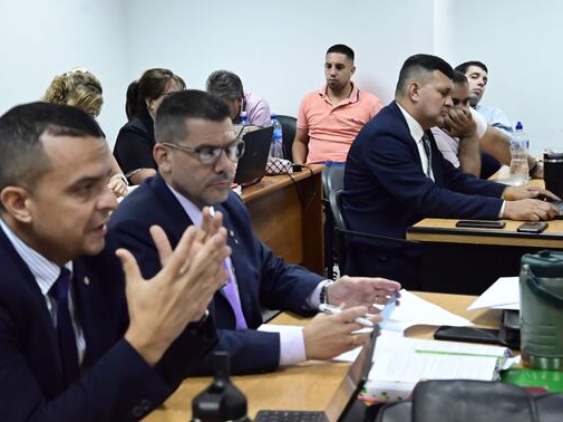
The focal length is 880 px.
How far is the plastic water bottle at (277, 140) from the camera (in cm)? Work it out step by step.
Edges: (275, 116), (275, 158)
True span ≈ 27.6 cm
Span in pixels = 158 - 116 = 42 px
Depth = focal length × true span / span in pixels = 880 × 27.6 / 42 = 578.3 cm
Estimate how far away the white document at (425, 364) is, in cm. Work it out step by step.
Edges: (372, 363), (500, 377)
True span ≈ 24.9 cm
Span in pixels = √((500 - 372)² + (377 - 363)²) = 129 px
Depth = focal length × true span / span in pixels = 880 × 24.9 / 129 = 169.9 cm
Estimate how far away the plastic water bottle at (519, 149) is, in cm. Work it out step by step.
Edges: (519, 121), (519, 185)
True span ≈ 31.3 cm
Span in pixels = 185 - 121 = 64 px
Depth = focal length × true span / span in pixels = 880 × 31.3 / 64 = 430.4 cm
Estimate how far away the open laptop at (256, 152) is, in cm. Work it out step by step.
Edges: (255, 127), (251, 185)
True span ≈ 30.6 cm
Span in pixels = √((255 - 251)² + (185 - 127)²) = 58 px
Depth = focal length × true span / span in pixels = 880 × 30.6 / 58 = 464.3 cm
